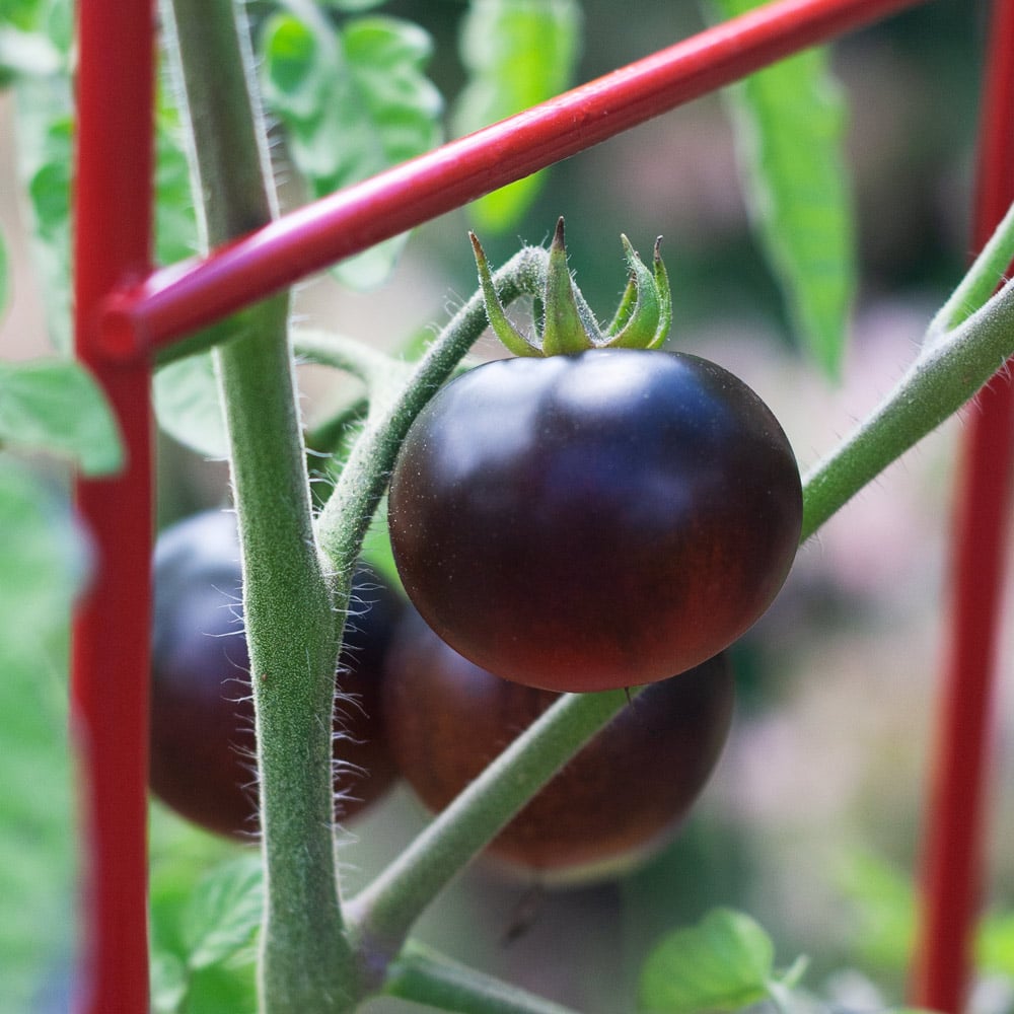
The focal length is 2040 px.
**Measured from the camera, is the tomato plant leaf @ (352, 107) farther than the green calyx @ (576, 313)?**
yes

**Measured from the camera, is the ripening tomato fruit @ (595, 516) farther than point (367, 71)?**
no

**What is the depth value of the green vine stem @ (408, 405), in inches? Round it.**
approx. 10 in

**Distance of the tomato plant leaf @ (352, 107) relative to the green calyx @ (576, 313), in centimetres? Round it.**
approx. 11 cm

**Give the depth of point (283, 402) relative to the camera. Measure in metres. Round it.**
approx. 0.25 m

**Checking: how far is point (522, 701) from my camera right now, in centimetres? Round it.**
approx. 31 cm

